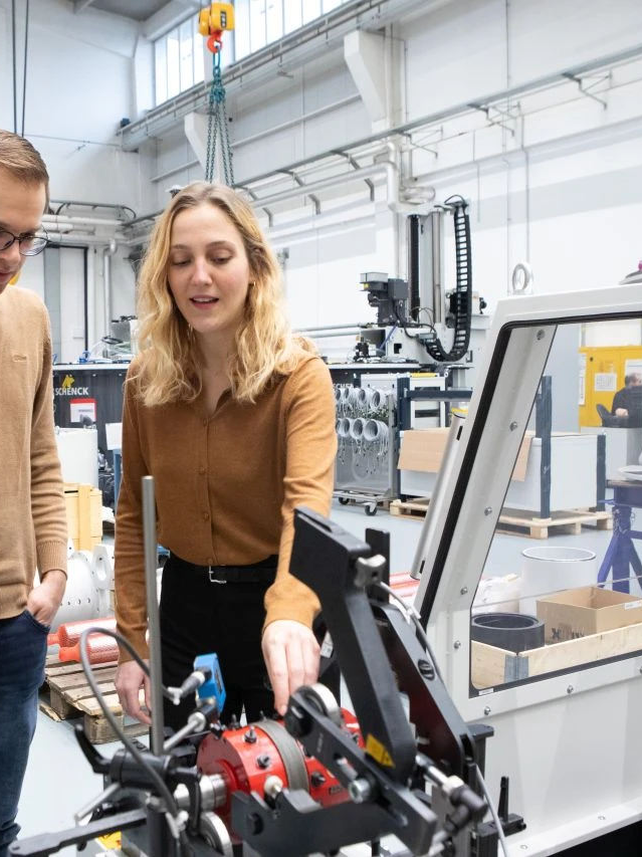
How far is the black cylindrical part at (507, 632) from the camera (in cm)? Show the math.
Edge pixels: (470, 629), (544, 635)
True span ~ 15.8 cm
Apparent span = sqrt((544 - 470)**2 + (635 - 629)**2) = 74 px
Focal length ~ 890 px
Depth = focal length * true span / apparent span = 890 * 15.8 / 74 = 190.0 cm
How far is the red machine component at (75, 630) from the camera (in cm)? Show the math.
Edge pixels: (55, 636), (116, 621)
True span ~ 28.0 cm
Apparent span = sqrt((116 - 55)**2 + (636 - 621)**2) = 63 px
Depth = focal length * true span / apparent span = 890 * 28.0 / 63 = 395.6 cm
